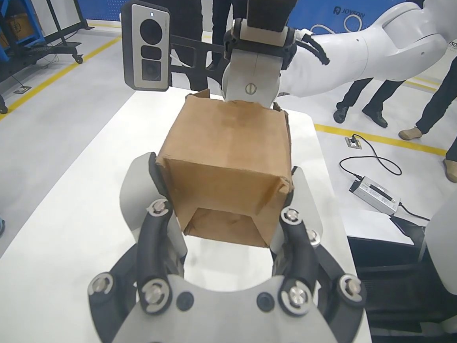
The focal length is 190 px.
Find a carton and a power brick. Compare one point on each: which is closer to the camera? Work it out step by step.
Carton: pixel (226, 154), depth ≈ 10.7 cm
Power brick: pixel (374, 191), depth ≈ 114.6 cm
Comparison: 10.7 < 114.6
Closer to the camera: carton
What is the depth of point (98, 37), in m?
2.561
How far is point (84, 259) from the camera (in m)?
0.286
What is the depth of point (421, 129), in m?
1.635
